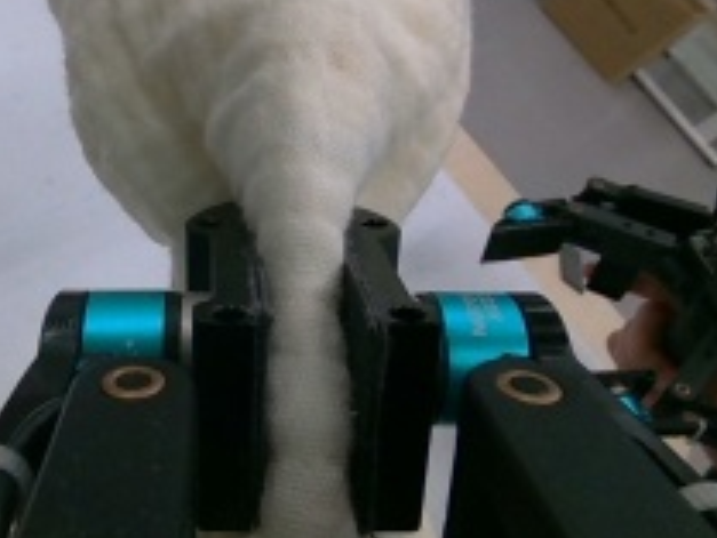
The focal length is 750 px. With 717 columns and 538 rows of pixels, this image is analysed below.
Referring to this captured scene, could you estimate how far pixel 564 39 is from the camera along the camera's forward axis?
3005 mm

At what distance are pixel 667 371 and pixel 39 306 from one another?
27.0 centimetres

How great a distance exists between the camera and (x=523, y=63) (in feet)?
8.489

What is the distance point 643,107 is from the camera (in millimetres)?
3111

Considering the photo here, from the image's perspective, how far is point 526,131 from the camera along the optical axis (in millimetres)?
2309

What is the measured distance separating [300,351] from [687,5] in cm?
305.0

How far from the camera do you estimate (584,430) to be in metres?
0.068

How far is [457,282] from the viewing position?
44.2 cm

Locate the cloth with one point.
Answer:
(276,42)

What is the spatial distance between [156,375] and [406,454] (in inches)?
1.10

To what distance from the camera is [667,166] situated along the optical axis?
2931 mm

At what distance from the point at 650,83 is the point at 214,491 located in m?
3.477

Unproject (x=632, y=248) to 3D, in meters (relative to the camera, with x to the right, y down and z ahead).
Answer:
(0.120, -0.010, 0.363)

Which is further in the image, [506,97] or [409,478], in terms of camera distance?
[506,97]

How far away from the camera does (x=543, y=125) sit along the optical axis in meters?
2.424

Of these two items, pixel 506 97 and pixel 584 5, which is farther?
pixel 584 5

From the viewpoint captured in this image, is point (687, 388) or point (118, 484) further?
point (687, 388)

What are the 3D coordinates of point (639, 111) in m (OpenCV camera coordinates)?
(1.051, -0.610, 3.073)
